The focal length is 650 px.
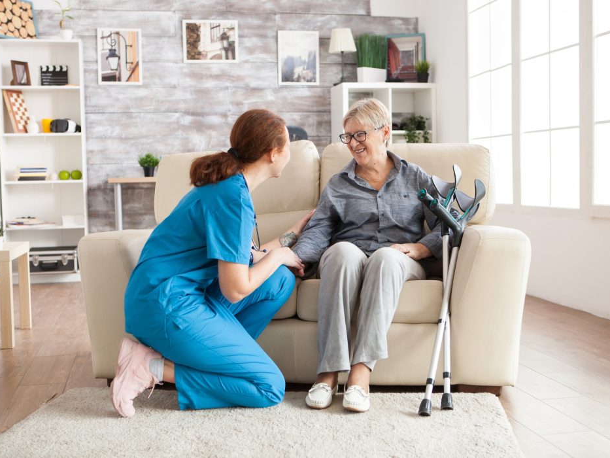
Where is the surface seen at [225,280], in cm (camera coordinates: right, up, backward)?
(-24, -16, -200)

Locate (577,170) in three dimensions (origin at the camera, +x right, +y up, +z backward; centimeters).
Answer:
(161, 35, -385)

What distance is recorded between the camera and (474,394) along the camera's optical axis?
2270mm

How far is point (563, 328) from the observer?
3.37 meters

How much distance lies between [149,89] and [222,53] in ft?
2.33

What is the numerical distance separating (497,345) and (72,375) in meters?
1.70

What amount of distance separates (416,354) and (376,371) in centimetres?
16

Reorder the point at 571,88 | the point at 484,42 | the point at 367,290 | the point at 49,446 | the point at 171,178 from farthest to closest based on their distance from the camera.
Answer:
the point at 484,42, the point at 571,88, the point at 171,178, the point at 367,290, the point at 49,446

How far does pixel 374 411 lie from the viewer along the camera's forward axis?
211 cm

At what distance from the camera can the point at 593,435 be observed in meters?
1.96

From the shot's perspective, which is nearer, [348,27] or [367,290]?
[367,290]

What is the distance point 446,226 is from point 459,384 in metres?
0.58

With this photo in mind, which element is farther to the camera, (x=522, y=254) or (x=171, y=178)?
(x=171, y=178)

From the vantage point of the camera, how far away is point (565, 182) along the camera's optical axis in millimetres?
3984

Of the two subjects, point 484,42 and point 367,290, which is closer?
point 367,290

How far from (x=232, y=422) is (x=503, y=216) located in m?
3.19

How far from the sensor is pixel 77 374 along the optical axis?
270 cm

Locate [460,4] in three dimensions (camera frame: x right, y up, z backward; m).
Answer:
(1.25, 1.80, -5.24)

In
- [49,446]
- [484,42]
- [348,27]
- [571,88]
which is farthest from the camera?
[348,27]

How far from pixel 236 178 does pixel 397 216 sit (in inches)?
31.2

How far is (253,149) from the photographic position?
2.09m

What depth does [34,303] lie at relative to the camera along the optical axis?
174 inches

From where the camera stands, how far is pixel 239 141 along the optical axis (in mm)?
2096
